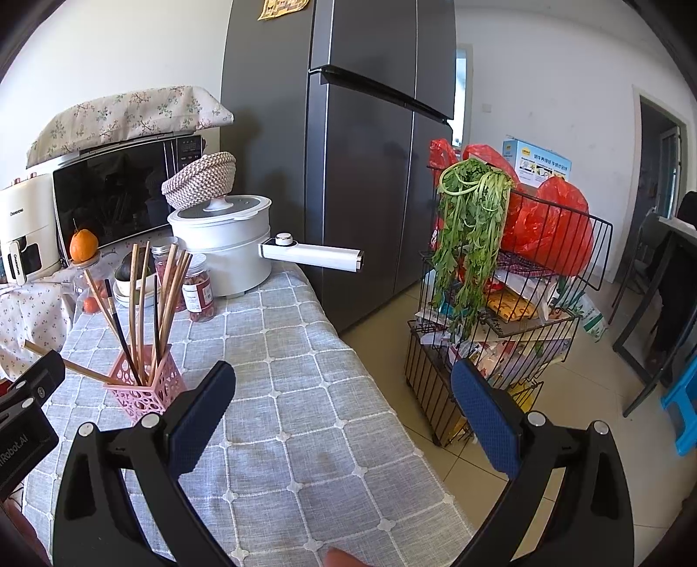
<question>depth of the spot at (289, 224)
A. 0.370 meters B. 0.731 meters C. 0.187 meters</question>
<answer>B</answer>
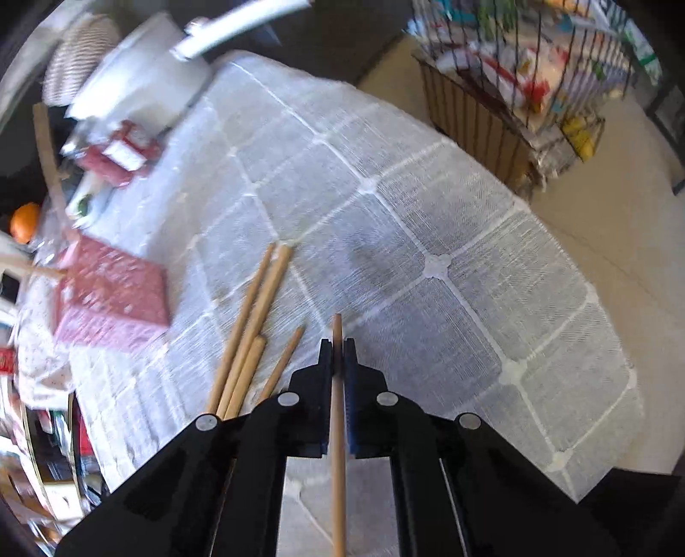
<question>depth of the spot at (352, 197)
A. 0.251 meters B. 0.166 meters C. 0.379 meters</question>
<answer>B</answer>
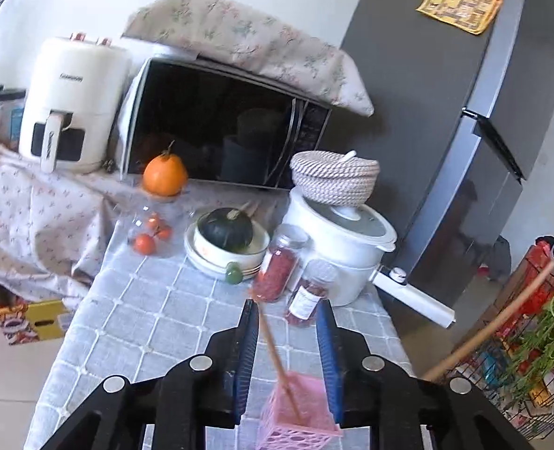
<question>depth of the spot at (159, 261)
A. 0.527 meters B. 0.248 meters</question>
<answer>A</answer>
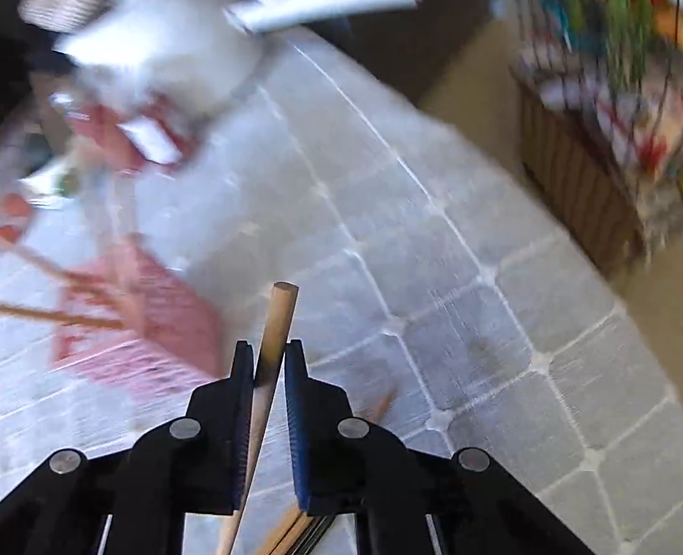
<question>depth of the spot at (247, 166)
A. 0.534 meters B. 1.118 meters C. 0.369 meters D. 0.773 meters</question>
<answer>C</answer>
